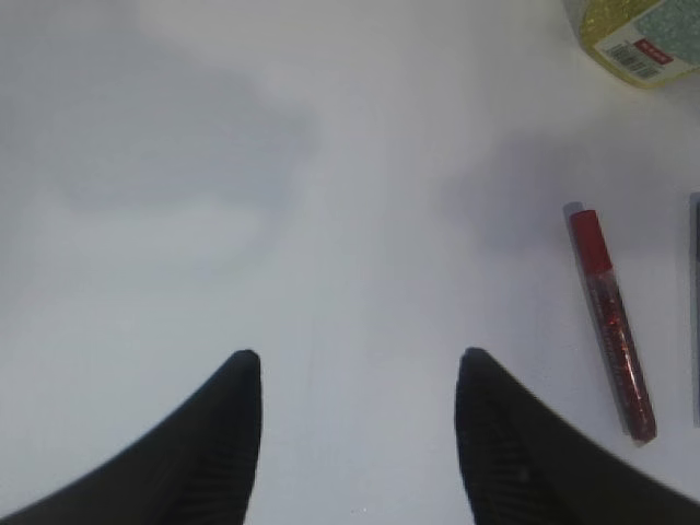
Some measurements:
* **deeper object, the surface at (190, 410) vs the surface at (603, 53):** surface at (603, 53)
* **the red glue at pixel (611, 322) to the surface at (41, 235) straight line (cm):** 29
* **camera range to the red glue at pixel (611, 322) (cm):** 28
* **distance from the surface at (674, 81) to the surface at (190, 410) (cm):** 31
